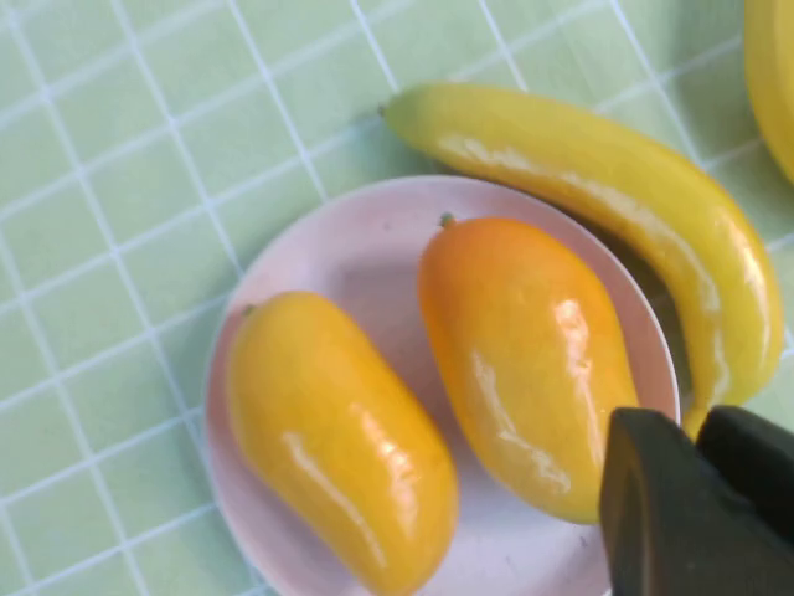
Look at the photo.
<question>Along the camera axes (x forward, y left, z up), how far is the mango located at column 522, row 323 from the camera in each direction? Give signed values in mm.</question>
<answer>[245, -43, -5]</answer>
<question>Give three numbers, x, y, z, in mm: the position of the banana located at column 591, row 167 relative to the camera, with axes x forward, y left, z up.</question>
<answer>[266, -70, 50]</answer>
